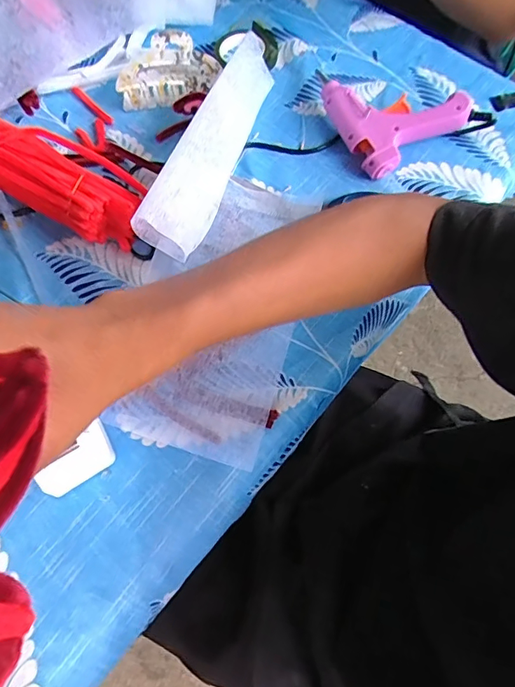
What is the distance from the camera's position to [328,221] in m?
0.28

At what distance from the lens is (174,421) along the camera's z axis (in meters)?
0.34

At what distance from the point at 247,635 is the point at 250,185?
0.42 meters

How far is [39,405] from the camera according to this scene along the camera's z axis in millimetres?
111

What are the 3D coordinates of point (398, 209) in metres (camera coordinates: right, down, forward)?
(0.091, -0.086, 0.299)

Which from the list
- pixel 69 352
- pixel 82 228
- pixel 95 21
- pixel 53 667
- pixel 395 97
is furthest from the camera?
pixel 395 97

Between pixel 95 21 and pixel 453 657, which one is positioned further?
pixel 95 21

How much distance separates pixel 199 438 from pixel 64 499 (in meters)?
0.10

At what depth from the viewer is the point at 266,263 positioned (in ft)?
0.82

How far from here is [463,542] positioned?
0.33 metres

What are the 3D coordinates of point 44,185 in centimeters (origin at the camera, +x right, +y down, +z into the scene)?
(-16.9, -12.6, 36.9)

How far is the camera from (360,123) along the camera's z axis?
415 millimetres

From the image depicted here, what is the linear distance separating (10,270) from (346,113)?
0.32m

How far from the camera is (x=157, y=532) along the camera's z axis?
12.26 inches

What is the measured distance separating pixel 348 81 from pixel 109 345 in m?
0.42

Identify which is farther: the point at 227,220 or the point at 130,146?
the point at 130,146

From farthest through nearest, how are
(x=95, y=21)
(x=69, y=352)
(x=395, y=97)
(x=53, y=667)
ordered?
(x=395, y=97) > (x=95, y=21) > (x=53, y=667) > (x=69, y=352)

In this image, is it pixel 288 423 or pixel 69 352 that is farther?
pixel 288 423

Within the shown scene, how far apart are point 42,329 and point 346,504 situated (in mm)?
390

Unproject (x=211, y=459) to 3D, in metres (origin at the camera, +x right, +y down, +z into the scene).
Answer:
(-0.032, 0.081, 0.326)

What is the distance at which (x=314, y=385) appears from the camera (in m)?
0.36

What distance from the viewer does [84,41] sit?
1.355 ft

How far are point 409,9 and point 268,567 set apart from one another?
674 millimetres
